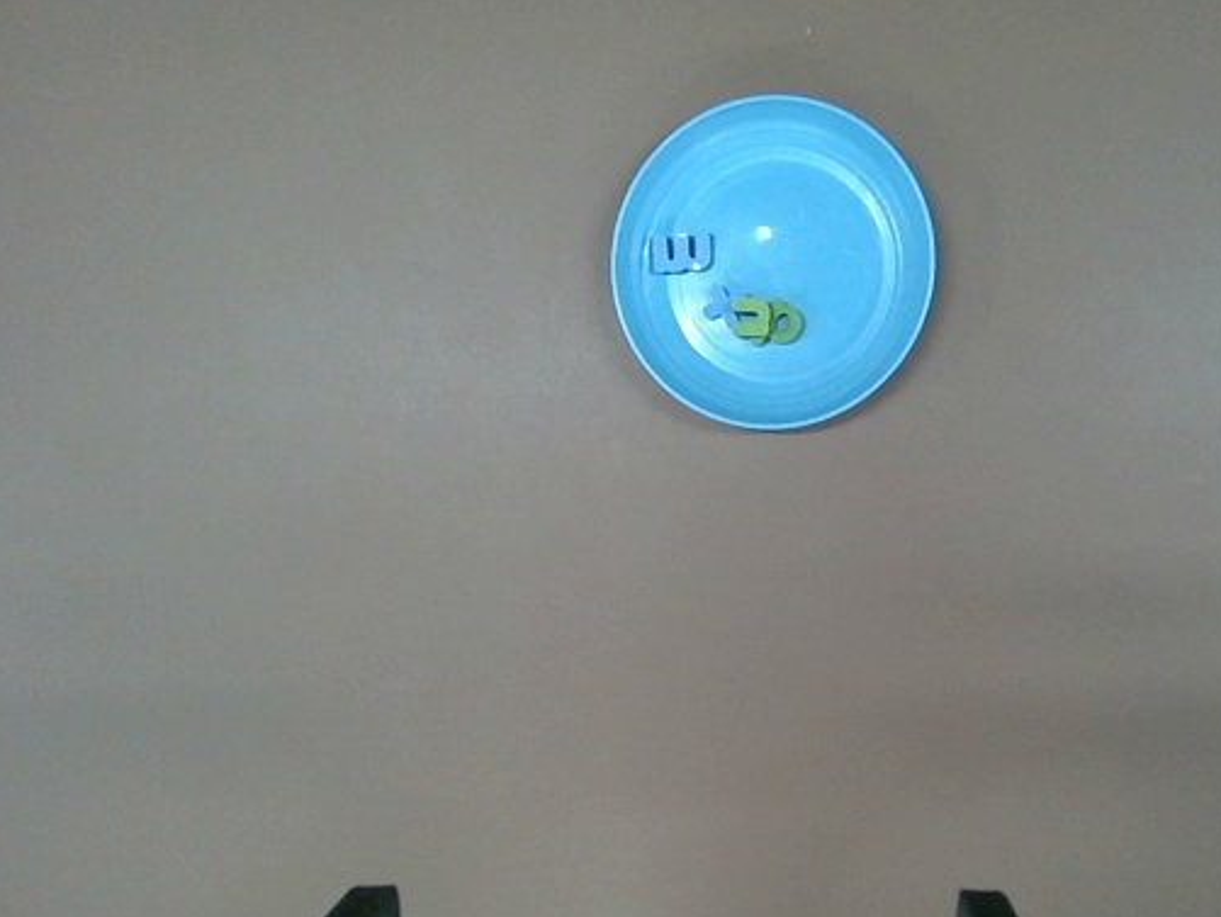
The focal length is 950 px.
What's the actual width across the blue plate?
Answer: 19.8 cm
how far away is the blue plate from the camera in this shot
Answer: 59.4 cm
